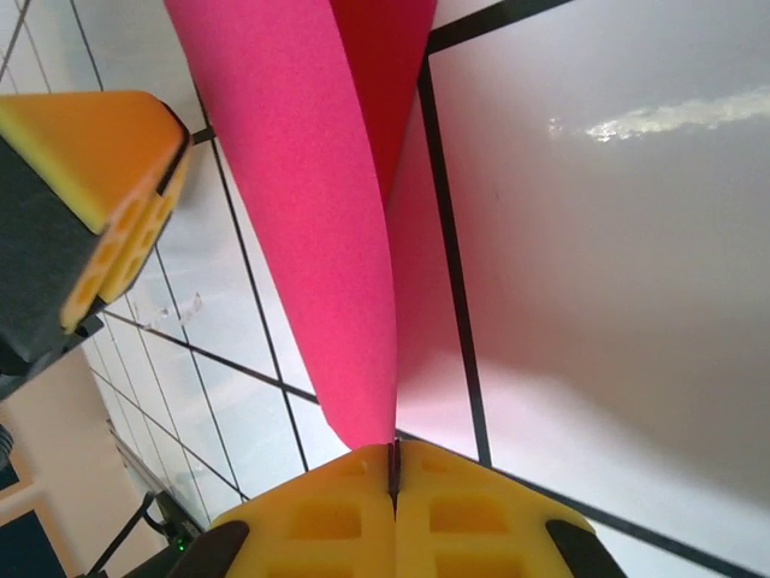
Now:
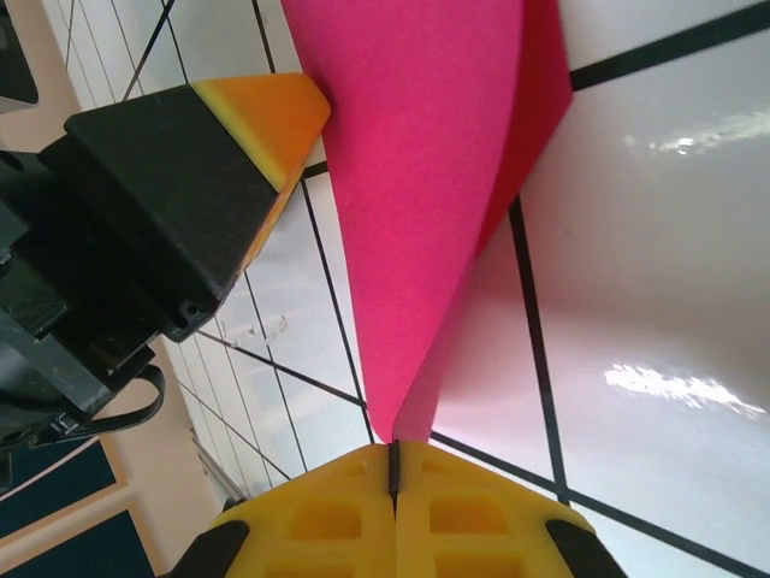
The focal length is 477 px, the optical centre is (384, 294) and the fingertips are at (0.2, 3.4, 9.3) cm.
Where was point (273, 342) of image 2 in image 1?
[188, 322]
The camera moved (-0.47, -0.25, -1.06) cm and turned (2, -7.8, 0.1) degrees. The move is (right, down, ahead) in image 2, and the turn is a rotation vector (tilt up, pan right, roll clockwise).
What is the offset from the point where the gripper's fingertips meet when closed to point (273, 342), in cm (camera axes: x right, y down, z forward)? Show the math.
Same point in image 1: (188, 322)
Lens distortion: small, but there's too little parallax to triangulate reliably
Depth by eye ≈ 27.7 cm
Right of the camera = (x - centre x) × depth / focal length = (273 - 384) × 27.7 / 477 = -6.4 cm
Down from the camera = (y - centre y) × depth / focal length = (342 - 294) × 27.7 / 477 = 2.8 cm
From the fingertips = (right, down, depth) - fingertips = (-6.4, 2.8, 27.7) - (0.2, 3.4, 9.3) = (-6.6, -0.6, 18.4) cm
Is that point where the fingertips would close? no
